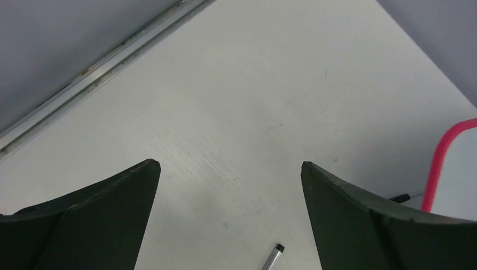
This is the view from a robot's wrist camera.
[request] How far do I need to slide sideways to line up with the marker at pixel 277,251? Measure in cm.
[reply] Right 5.7 cm
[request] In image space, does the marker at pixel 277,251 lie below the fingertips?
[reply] Yes
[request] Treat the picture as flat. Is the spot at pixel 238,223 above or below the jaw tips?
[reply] Below
